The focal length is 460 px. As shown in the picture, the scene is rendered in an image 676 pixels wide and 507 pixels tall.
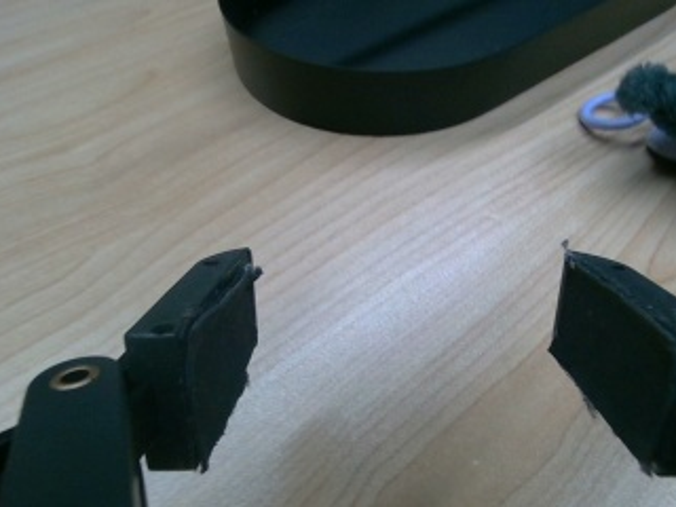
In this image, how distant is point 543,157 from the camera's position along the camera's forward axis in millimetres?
181

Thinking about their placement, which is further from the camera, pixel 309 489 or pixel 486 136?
pixel 486 136

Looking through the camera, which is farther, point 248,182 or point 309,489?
point 248,182

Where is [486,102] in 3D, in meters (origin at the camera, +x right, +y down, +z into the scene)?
(0.065, -0.065, 0.195)

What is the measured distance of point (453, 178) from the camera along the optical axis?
17.7 cm

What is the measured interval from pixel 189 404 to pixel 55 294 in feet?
0.363

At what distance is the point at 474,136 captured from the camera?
191mm

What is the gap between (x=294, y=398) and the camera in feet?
0.426

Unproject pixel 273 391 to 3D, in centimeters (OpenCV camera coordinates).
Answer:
(-1.8, 3.9, 13.1)

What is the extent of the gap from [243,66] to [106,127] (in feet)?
0.217

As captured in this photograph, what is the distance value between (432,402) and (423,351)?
15 millimetres

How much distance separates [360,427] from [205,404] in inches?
2.37

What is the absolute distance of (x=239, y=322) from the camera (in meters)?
0.089

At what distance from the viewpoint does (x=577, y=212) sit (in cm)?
16.3

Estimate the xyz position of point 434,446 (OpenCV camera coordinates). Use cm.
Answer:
(2.5, 5.1, 11.9)

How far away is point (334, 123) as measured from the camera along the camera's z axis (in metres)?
0.192

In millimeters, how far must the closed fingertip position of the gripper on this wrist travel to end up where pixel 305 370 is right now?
42

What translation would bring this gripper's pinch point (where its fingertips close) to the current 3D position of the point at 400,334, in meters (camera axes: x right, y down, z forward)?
(0.004, 0.017, 0.026)

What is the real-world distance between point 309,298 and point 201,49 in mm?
163

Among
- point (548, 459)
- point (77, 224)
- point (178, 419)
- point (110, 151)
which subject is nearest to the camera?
point (178, 419)

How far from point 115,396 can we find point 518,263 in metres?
0.129

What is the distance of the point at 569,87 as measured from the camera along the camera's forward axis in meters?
0.208

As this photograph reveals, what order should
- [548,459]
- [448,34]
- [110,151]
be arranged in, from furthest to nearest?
[448,34] → [110,151] → [548,459]

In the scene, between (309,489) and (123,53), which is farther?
(123,53)

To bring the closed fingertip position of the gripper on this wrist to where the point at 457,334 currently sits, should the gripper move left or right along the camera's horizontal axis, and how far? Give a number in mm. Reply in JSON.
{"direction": "right", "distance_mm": 21}

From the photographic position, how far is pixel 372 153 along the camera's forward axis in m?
0.188

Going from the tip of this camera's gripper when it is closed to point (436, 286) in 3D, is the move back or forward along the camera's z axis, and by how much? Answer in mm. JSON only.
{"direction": "forward", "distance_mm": 36}
